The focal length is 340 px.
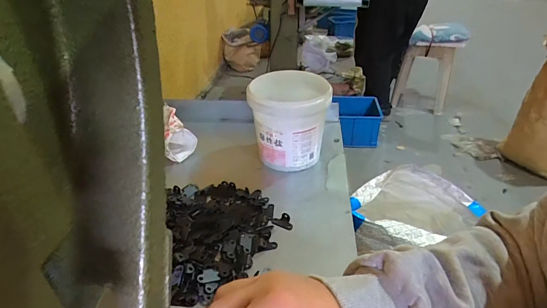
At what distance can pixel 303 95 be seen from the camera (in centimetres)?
57.4

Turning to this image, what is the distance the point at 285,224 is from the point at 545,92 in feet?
5.715

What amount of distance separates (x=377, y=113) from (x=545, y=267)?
1.852 metres

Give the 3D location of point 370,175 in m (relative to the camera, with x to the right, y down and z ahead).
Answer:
(0.577, 0.125, 2.032)

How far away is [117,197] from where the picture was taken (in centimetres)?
11.9

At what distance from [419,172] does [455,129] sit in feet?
5.003

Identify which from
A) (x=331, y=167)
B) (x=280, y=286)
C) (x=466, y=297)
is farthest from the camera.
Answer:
(x=331, y=167)

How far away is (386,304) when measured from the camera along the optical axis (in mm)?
251

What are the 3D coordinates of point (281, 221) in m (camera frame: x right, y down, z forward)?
(0.011, 0.087, 0.446)

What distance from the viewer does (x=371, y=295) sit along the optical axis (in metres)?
0.253

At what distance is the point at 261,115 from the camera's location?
0.490 m

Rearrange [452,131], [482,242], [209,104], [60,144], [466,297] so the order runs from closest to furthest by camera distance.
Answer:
1. [60,144]
2. [466,297]
3. [482,242]
4. [209,104]
5. [452,131]

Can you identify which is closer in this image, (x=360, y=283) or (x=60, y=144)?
(x=60, y=144)

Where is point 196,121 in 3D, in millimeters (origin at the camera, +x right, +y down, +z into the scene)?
(-148, -62, 659)

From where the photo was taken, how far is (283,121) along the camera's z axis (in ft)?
1.560

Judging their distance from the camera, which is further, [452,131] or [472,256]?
[452,131]

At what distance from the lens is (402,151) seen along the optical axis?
2033mm

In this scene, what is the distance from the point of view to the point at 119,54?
11.4cm

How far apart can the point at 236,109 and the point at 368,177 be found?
5.035 feet

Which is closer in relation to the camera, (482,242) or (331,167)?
(482,242)

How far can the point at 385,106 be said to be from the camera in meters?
2.426

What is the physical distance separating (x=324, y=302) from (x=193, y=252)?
0.207 metres
